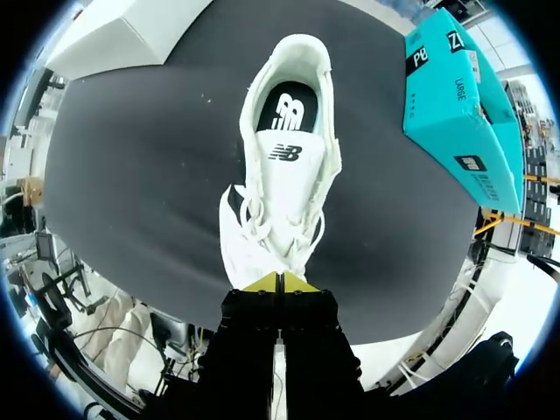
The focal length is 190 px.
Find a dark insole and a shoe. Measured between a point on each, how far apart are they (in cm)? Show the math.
Dark insole: pixel (290, 104), depth ≈ 17.8 cm
Shoe: pixel (271, 212), depth ≈ 14.0 cm
Offset in the image plane ≈ 11.5 cm
Depth offset = 17.8 - 14.0 = 3.8 cm
Total distance = √(offset in the image plane² + depth offset²) = √(11.5² + 3.8²) = 12.1 cm
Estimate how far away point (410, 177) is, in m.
0.251
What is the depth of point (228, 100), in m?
0.210
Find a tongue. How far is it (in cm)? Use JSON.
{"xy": [292, 155], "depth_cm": 12.6}
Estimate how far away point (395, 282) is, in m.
0.275
